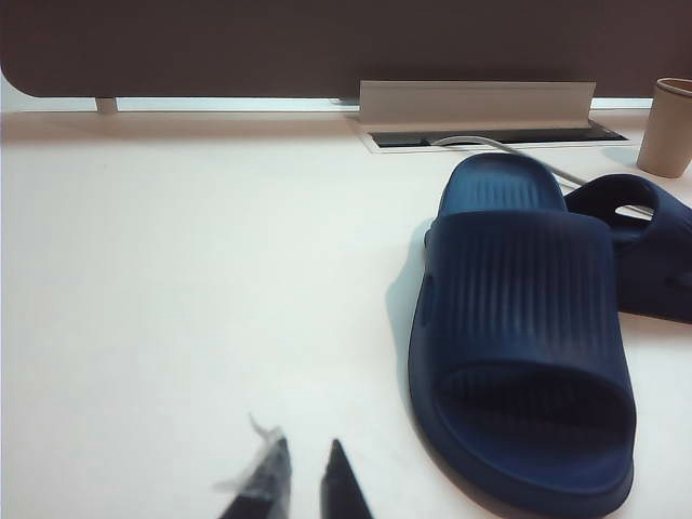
> Please tell me the depth of the spot at pixel column 278, row 467 as seen from the camera.
a. 5.6 in
b. 15.5 in
c. 9.3 in
d. 3.4 in
d
> depth of the spot at pixel column 239, row 374
a. 51.6 in
b. 11.1 in
c. 23.9 in
b
> how far away is the spot at pixel column 567, row 476 from the camera in this shot
a. 8.7 in
b. 14.2 in
a
